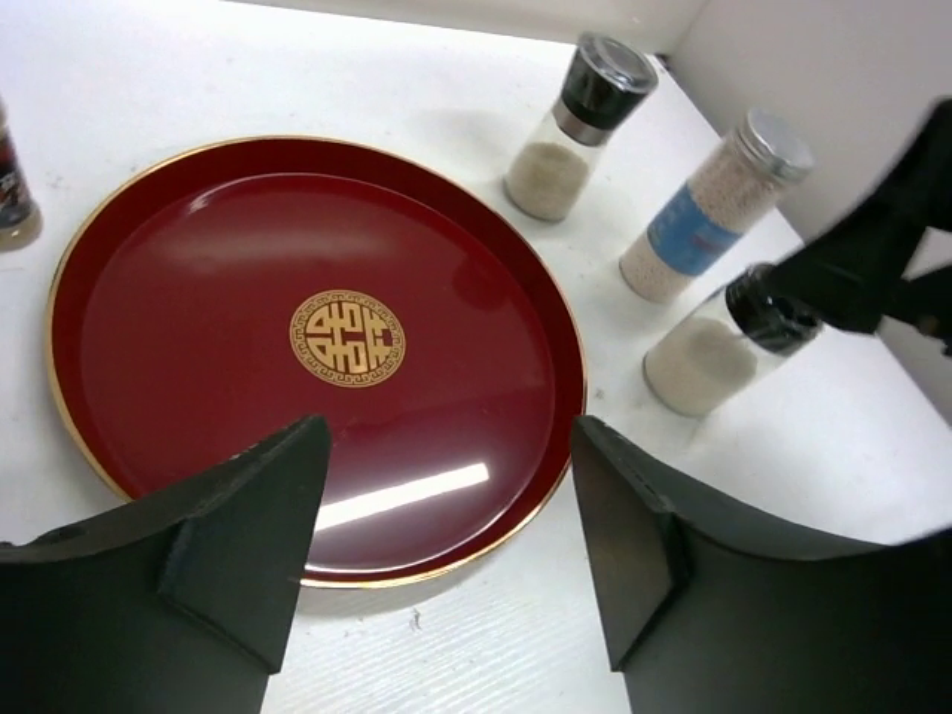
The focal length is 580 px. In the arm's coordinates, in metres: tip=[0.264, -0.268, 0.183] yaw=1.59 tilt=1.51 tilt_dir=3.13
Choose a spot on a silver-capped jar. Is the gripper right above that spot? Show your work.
Silver-capped jar: at (762, 159)
Going straight down, the gripper lands at: (336, 578)
Error right in the image ≈ 0.219 m
Error up in the image ≈ 0.249 m
Image right, in the arm's axes = (cos(yaw), sin(yaw)) = (cos(1.59), sin(1.59)) = (-0.019, 1.000)
Image up, in the arm's axes = (-sin(yaw), cos(yaw)) = (-1.000, -0.019)
Move = error right * image right + error up * image up = 0.219 * (-0.019, 1.000) + 0.249 * (-1.000, -0.019) = (-0.253, 0.214) m
Goal = tip + move = (0.264, -0.268) + (-0.253, 0.214) = (0.011, -0.054) m
Length of the move = sqrt((-0.253)^2 + 0.214^2) = 0.331 m
Lined up (within 0.02 m)? 0.331 >= 0.02, so no
